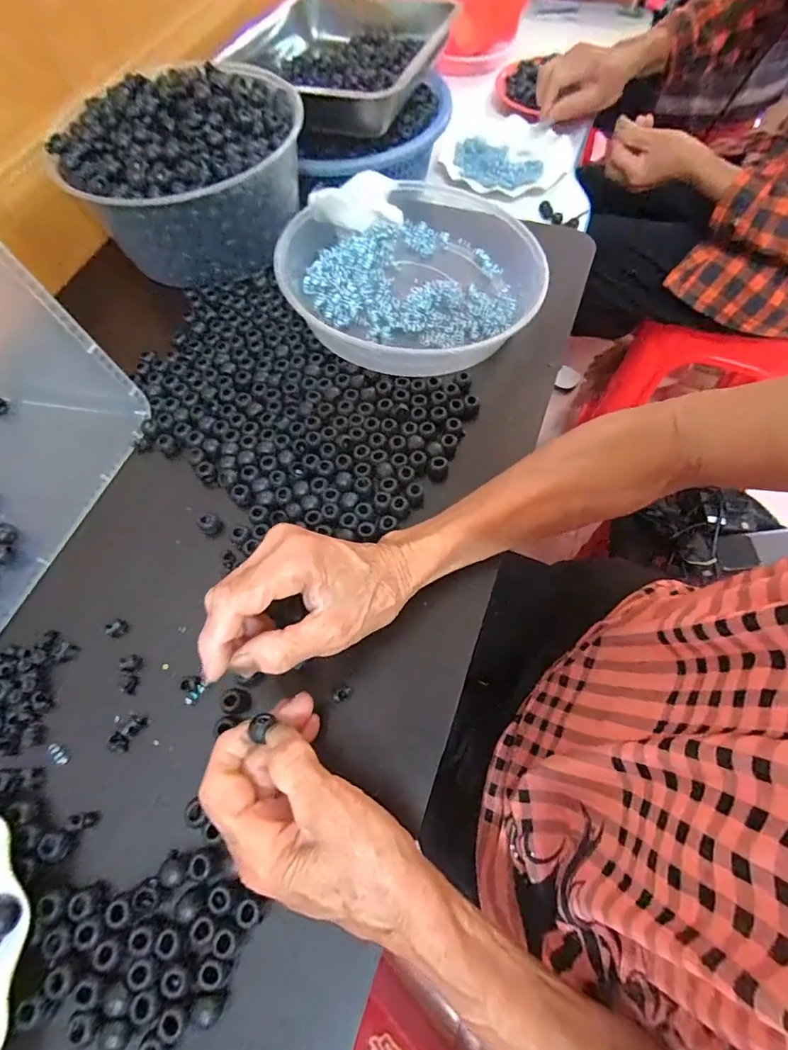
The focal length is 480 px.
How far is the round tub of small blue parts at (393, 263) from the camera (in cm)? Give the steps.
Opposite edges: (273, 270), (548, 270)
Physical span: about 25.6 cm
Apparent span = 548 - 273 = 275 px
Distance from the camera = focal length * physical span / apparent span = 480 * 25.6 / 275 = 44.7 cm
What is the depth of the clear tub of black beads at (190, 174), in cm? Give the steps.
Opposite edges: (47, 158), (297, 158)
Physical span: about 23.8 cm
Apparent span = 297 - 47 = 250 px
Distance from the camera = focal length * physical span / apparent span = 480 * 23.8 / 250 = 45.7 cm
